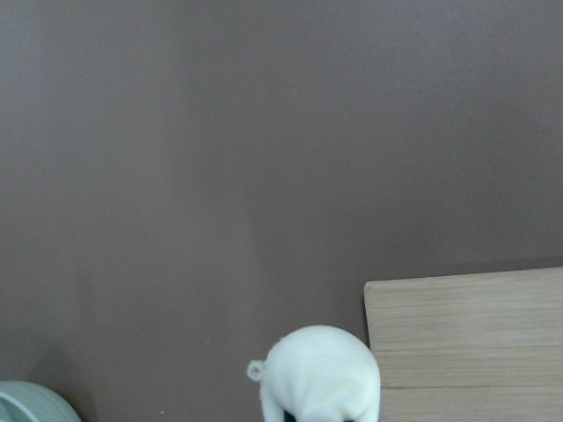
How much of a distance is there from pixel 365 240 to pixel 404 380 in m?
0.09

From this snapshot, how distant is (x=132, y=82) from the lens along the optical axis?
12.49 inches

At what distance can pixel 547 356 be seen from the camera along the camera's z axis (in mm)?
234

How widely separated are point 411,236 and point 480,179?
0.184 feet

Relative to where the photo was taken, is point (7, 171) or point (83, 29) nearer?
point (83, 29)

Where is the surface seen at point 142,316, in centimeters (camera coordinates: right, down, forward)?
(-11.0, 8.4, 31.9)

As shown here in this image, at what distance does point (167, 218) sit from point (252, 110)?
105mm

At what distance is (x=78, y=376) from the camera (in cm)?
33.5

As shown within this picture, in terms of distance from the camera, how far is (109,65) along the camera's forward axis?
0.32 metres

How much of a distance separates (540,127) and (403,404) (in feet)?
0.63

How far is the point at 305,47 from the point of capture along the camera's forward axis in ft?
0.93

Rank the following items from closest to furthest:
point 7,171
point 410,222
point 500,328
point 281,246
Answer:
point 500,328 → point 410,222 → point 281,246 → point 7,171

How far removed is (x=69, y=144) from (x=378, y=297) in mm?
270

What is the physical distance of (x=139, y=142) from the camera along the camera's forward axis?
0.32 m

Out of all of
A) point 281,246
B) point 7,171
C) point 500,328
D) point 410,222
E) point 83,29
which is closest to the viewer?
point 500,328

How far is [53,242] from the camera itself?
33.8cm

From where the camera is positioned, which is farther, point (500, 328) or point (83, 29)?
point (83, 29)

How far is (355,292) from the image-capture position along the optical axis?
0.28 metres

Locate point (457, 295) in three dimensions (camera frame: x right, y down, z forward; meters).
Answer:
(0.106, 0.052, 0.246)

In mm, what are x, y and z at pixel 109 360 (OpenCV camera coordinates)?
(-140, 121, 328)

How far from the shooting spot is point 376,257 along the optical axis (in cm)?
27.5

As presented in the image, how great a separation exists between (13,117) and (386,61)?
30.9 centimetres

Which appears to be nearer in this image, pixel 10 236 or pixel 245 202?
pixel 245 202
